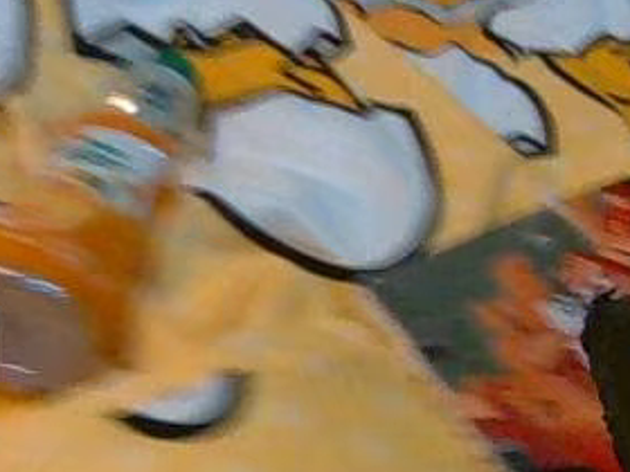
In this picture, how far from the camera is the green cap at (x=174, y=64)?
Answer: 0.421 metres.
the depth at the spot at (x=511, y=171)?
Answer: 0.400 metres.
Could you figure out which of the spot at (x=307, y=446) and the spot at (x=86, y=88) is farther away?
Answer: The spot at (x=86, y=88).
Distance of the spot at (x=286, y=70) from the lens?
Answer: 0.434 metres.
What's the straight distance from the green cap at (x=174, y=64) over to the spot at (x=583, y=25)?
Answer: 0.268 metres.
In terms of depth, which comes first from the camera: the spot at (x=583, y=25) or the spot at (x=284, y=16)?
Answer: The spot at (x=284, y=16).
